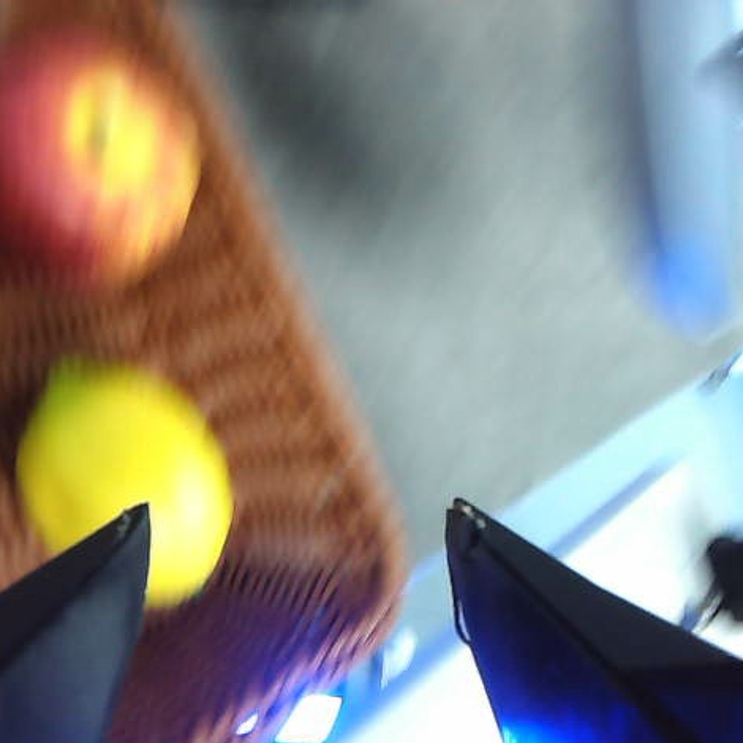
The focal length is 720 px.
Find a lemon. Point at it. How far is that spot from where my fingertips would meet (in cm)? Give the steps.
Where the fingertips would meet: pixel (300, 525), depth ~ 13.3 cm
Lemon: pixel (124, 465), depth ~ 22.4 cm
Forward = object depth - fingertip depth = 22.4 - 13.3 = 9.1 cm
Right of the fingertips ~ -5.5 cm
Down from the fingertips ~ 0.0 cm
Total distance = sqrt(forward**2 + right**2 + down**2) = sqrt(9.1**2 + (-5.5)**2 + 0.0**2) = 10.6 cm
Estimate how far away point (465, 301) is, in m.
0.421
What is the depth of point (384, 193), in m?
0.402
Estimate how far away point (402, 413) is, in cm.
36.9
